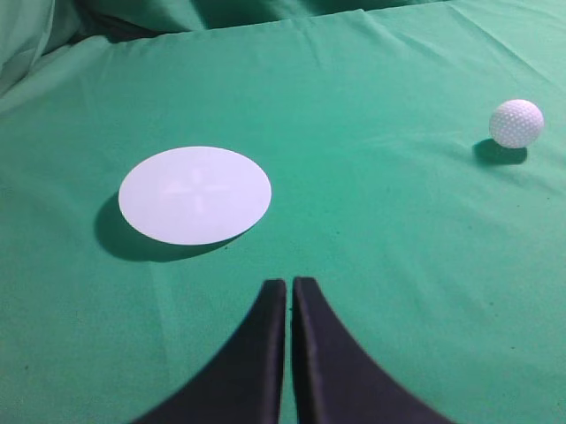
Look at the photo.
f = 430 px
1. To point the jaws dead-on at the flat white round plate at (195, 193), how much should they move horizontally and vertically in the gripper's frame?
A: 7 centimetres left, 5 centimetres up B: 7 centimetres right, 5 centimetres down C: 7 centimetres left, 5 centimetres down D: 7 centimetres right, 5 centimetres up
C
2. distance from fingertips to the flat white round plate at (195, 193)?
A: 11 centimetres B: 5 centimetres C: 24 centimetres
C
